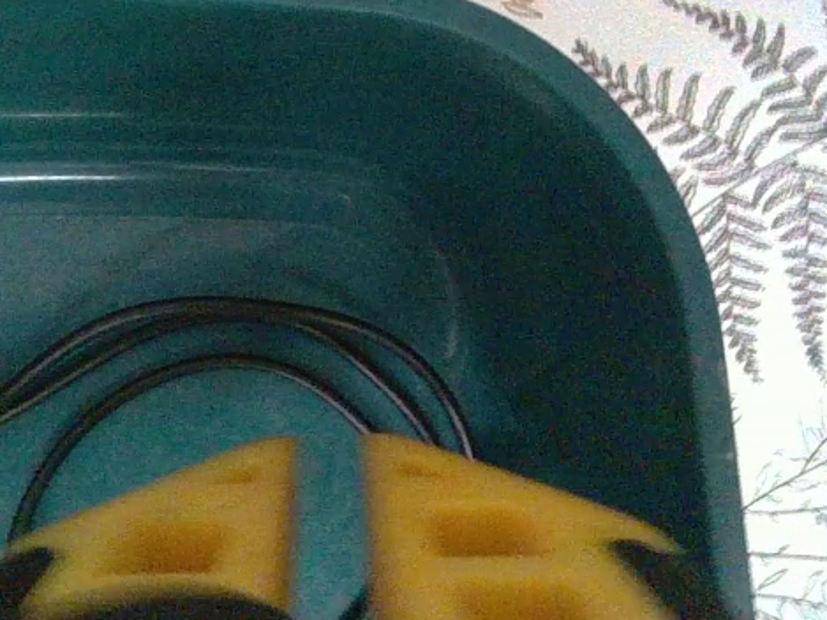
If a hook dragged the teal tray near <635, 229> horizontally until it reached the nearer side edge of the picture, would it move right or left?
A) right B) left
A) right
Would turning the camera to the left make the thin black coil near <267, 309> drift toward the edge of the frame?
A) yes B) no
B) no
